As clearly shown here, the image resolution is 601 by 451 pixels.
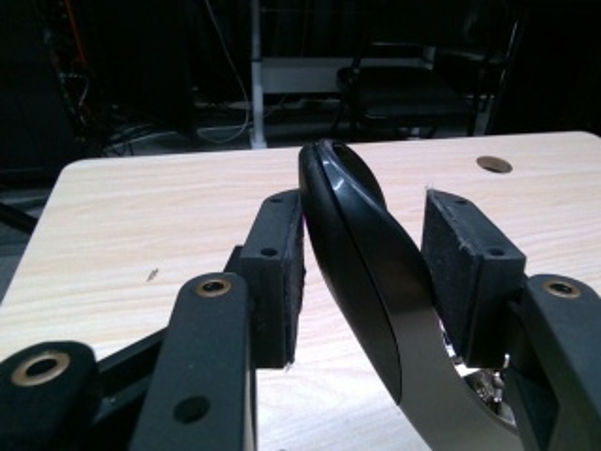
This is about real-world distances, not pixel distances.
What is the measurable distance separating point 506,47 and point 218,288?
1.64 m

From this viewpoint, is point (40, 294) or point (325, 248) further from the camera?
point (40, 294)

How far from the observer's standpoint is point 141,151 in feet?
5.96

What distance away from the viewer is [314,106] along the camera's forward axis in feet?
7.45

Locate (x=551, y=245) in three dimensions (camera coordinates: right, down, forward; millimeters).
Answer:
(269, 21, 414)

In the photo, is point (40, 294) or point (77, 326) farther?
point (40, 294)

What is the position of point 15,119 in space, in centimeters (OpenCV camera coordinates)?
(-90.9, -34.1, 139.0)

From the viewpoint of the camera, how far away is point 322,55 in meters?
2.04

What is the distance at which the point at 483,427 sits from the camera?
116 millimetres

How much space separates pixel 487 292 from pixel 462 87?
1632 millimetres

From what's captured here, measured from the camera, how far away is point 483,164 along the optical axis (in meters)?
0.55

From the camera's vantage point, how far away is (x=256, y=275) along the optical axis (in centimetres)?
8.0

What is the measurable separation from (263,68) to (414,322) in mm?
1734

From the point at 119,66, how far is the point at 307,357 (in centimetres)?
187.8

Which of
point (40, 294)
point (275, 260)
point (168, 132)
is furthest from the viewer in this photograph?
point (168, 132)

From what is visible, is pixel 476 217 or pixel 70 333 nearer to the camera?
pixel 476 217

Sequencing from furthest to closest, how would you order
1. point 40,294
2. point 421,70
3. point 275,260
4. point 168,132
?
point 168,132, point 421,70, point 40,294, point 275,260

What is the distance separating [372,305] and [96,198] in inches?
17.28

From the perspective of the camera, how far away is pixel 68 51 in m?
1.76

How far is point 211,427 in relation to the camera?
1.91 inches

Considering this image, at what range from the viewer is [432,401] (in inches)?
4.25

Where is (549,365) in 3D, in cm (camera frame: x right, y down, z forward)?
(3.9, 2.2, 6.0)

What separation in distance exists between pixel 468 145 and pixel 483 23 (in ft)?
2.87
